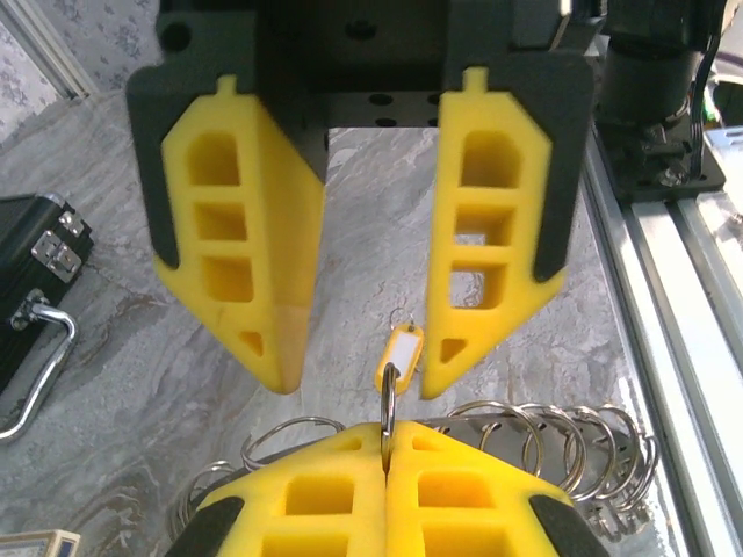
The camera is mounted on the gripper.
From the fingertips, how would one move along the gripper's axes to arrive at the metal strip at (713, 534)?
right 14.6 centimetres / down 11.6 centimetres / forward 6.4 centimetres

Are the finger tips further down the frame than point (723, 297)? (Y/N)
Y

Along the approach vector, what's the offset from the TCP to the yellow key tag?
around 17.0 centimetres

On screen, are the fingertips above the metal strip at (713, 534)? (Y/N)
Y

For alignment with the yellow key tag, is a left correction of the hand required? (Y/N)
N

